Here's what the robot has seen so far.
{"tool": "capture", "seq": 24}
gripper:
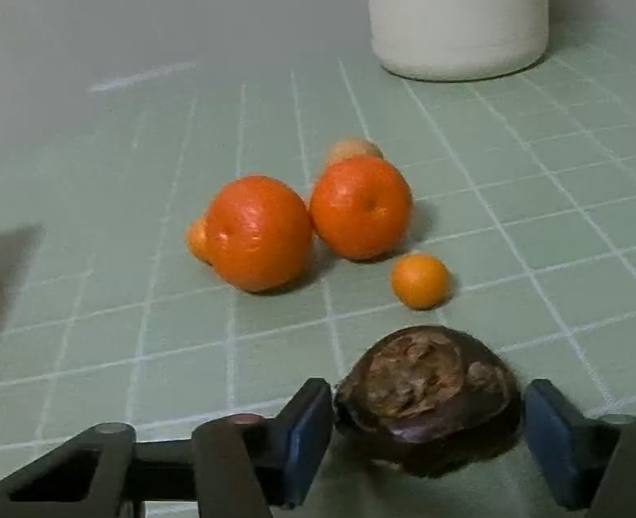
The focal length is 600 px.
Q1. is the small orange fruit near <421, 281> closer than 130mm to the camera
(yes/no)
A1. no

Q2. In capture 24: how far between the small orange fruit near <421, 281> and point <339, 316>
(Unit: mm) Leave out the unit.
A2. 34

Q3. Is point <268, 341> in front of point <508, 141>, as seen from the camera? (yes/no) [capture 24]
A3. yes

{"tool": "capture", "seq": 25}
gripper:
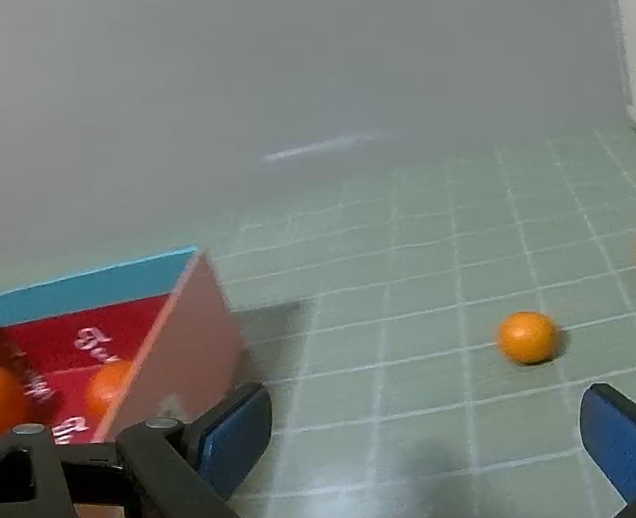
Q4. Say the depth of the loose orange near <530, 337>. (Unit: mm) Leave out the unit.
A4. 224

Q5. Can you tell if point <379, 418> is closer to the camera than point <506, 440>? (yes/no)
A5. no

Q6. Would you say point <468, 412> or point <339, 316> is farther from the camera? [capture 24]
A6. point <339, 316>

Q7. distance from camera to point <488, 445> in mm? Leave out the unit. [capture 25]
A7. 205

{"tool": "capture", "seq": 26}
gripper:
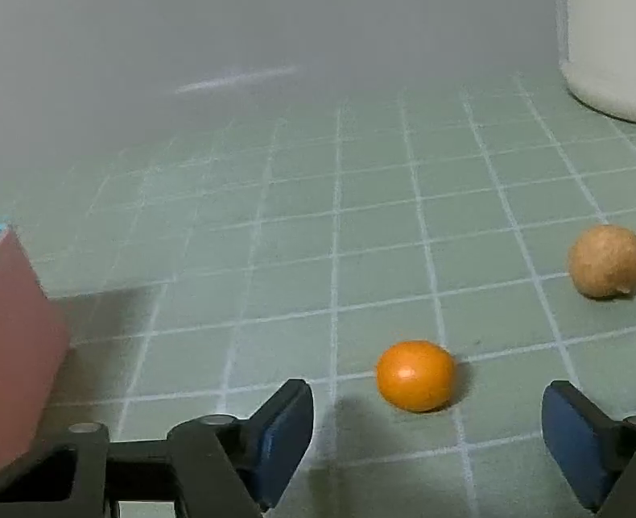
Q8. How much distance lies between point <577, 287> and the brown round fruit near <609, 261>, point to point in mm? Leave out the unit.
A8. 16

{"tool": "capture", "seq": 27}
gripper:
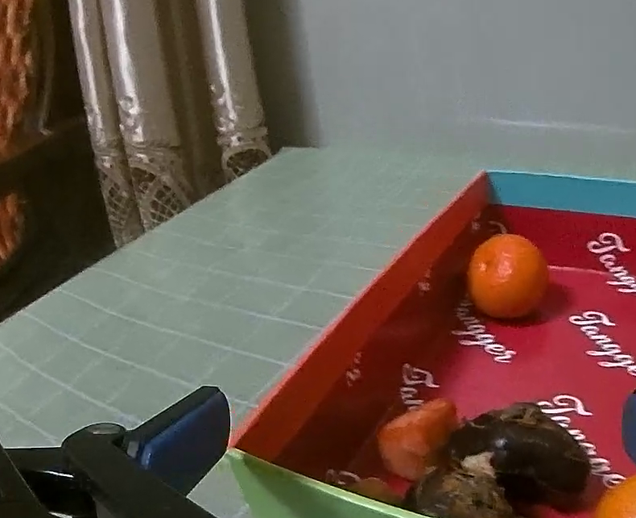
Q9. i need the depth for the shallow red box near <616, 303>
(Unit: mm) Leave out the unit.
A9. 297

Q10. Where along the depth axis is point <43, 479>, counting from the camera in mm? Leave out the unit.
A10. 89

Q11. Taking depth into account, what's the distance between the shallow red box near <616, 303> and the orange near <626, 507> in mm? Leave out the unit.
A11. 173

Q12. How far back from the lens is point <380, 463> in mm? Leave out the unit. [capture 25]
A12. 216

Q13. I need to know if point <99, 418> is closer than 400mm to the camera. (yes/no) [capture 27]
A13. yes

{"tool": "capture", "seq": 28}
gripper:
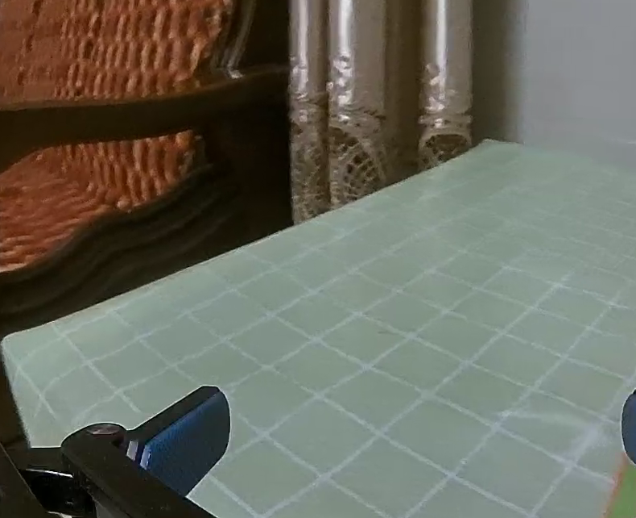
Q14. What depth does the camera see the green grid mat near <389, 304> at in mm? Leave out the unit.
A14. 352

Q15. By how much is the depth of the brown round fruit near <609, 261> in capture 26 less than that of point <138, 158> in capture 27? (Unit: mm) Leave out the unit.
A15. 491

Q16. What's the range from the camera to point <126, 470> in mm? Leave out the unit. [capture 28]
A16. 87

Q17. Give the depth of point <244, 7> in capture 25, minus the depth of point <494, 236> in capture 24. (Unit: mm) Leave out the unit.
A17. 232

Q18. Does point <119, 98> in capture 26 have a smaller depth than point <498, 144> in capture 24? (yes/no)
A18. no

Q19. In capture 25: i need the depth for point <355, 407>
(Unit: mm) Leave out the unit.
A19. 247

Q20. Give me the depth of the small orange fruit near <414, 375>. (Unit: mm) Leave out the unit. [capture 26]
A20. 168

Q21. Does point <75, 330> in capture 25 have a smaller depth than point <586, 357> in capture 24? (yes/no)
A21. no

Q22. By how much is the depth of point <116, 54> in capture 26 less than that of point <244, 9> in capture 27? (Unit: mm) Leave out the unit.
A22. 234

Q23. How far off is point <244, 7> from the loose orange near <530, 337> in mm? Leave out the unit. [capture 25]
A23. 375

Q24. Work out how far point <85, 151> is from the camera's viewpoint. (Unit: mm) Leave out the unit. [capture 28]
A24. 1104

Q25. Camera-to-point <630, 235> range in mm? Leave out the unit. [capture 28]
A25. 416

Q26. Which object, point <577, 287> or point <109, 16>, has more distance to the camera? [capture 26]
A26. point <109, 16>

